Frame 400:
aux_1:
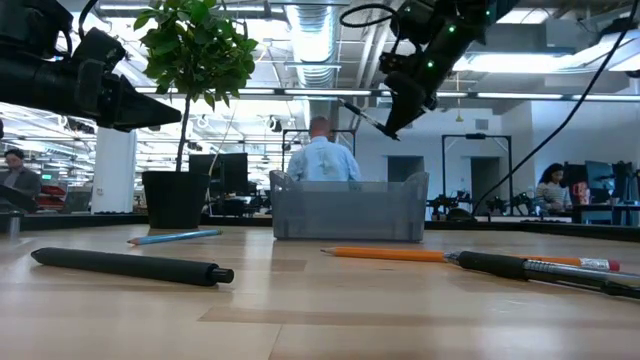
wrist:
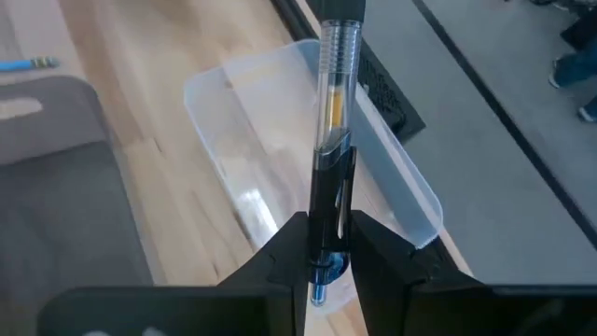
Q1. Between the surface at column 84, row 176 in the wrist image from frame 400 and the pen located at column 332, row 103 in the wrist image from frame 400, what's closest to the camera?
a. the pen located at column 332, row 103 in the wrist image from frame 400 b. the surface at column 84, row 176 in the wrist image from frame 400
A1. a

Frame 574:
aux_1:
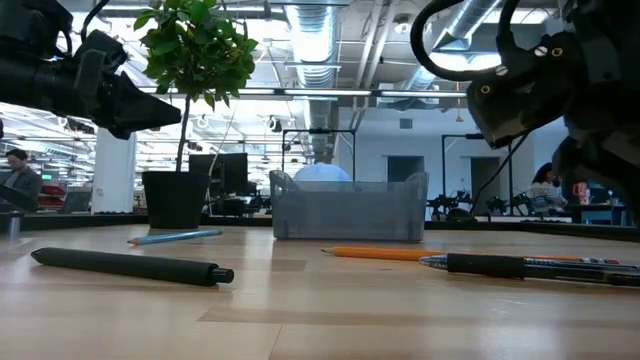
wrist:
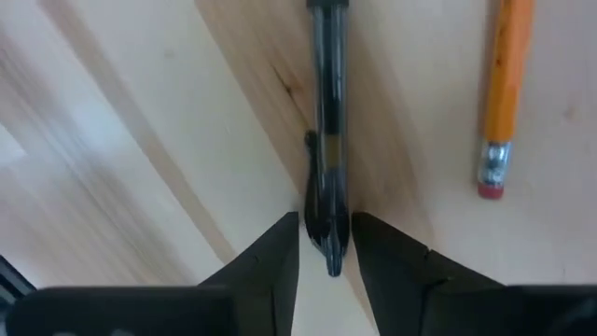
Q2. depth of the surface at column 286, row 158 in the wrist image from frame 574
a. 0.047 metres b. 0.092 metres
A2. b

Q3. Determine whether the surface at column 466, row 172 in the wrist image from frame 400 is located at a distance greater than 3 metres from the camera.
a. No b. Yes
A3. a

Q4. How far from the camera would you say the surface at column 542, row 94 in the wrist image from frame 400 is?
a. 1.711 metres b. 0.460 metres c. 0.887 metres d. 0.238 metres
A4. a

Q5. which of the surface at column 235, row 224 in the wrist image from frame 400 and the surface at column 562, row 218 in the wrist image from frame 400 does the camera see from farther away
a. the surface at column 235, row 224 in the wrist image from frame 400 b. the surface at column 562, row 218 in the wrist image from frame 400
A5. b

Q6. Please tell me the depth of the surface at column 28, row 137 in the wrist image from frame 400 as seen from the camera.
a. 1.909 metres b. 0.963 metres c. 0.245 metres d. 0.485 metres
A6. c

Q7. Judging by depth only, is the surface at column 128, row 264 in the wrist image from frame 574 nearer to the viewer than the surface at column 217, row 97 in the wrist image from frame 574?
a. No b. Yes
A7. a

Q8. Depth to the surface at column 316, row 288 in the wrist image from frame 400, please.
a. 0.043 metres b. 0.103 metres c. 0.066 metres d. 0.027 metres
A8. b

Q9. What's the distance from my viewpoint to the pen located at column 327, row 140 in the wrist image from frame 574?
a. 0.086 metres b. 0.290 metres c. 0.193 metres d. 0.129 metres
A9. a

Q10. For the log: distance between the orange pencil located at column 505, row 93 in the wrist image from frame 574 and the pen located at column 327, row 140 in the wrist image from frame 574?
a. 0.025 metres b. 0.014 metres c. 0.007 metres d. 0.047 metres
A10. d

